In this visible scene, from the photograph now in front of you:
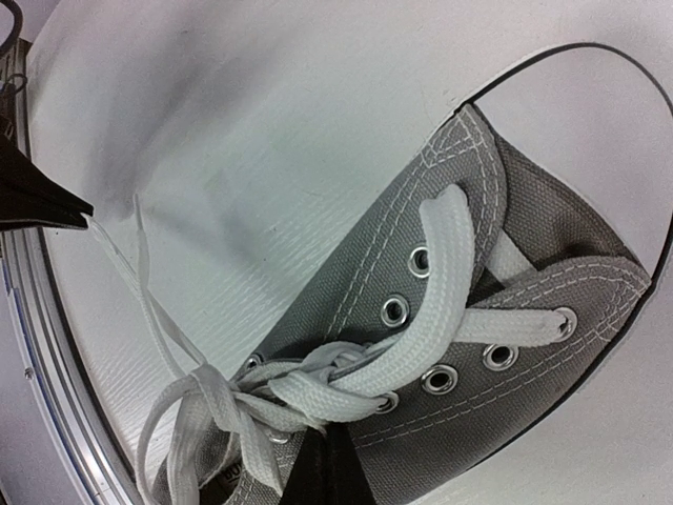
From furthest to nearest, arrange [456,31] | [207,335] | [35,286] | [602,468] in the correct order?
[35,286] → [207,335] → [456,31] → [602,468]

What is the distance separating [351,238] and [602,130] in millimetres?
75

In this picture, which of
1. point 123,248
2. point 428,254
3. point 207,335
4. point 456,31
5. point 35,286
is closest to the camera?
point 428,254

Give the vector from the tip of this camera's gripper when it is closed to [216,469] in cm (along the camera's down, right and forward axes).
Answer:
(2.3, -4.1, 1.2)

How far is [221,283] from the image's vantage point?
0.167 metres

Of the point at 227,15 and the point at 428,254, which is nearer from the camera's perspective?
the point at 428,254

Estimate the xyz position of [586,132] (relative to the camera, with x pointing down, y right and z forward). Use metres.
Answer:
(-0.031, 0.065, 0.072)

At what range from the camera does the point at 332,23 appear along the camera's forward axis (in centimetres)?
15.0

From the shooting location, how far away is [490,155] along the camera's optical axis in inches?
3.18

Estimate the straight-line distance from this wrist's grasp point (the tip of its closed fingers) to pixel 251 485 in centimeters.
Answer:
3.6

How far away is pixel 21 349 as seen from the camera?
24.3 centimetres

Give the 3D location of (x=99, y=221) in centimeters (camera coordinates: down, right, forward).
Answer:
(-2.2, -15.8, 21.4)

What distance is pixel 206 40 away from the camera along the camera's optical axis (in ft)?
0.599

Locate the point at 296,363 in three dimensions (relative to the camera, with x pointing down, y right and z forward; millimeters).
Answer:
(30, -9, 96)

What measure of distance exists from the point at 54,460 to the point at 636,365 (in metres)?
0.426

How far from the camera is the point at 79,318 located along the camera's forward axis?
223 millimetres

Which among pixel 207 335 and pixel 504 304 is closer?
pixel 504 304

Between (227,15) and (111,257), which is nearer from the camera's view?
(227,15)

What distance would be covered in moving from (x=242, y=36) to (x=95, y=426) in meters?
0.273

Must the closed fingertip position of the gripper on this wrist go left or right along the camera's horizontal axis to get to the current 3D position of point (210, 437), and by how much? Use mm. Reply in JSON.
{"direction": "left", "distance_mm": 41}

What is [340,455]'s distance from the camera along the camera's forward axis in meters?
0.075

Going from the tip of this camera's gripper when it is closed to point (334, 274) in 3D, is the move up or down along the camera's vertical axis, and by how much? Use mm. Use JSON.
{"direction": "up", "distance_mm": 45}

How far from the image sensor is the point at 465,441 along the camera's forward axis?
8.7 centimetres

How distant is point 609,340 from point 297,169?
133mm

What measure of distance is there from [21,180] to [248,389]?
0.154 m

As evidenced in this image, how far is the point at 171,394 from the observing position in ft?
0.345

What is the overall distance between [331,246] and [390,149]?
4.5cm
